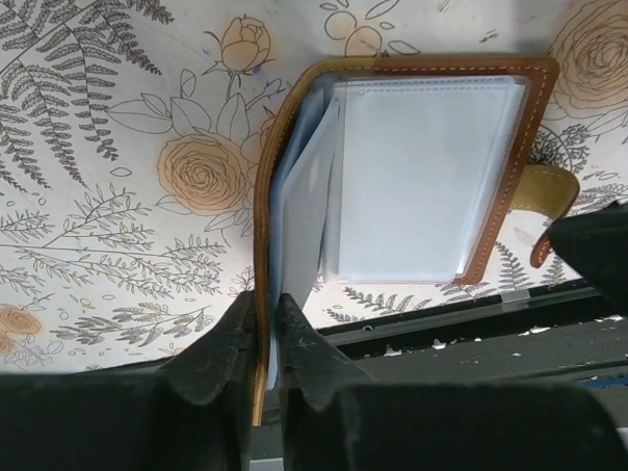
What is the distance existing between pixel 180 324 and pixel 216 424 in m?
0.21

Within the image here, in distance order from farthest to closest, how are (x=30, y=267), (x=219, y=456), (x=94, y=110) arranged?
1. (x=30, y=267)
2. (x=94, y=110)
3. (x=219, y=456)

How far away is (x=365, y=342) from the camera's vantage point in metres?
0.27

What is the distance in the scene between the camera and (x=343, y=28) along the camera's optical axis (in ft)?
0.47

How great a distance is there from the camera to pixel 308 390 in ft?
0.22

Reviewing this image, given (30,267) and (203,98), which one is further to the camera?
(30,267)

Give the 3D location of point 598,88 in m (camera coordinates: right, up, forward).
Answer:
(0.094, 0.049, 0.158)

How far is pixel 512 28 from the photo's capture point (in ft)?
0.48

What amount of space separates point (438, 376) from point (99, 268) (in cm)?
20.7

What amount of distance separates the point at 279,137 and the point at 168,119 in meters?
0.07

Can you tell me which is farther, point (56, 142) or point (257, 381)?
point (56, 142)

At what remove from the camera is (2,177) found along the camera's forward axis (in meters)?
0.19

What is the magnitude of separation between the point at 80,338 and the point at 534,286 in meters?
0.26

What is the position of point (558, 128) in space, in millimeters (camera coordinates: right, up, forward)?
(87, 38, 168)

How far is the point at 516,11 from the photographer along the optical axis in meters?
0.14

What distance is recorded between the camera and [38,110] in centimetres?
16.5

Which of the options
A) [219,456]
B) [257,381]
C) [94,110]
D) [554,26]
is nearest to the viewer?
[219,456]

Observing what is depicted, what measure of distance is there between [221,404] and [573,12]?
151 mm

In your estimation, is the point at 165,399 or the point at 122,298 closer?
the point at 165,399

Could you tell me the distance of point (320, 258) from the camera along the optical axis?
0.20m

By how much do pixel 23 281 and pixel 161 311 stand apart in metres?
0.08

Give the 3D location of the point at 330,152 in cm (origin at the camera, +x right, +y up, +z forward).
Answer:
(0.5, 2.8, 15.5)

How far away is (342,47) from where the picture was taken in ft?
0.49
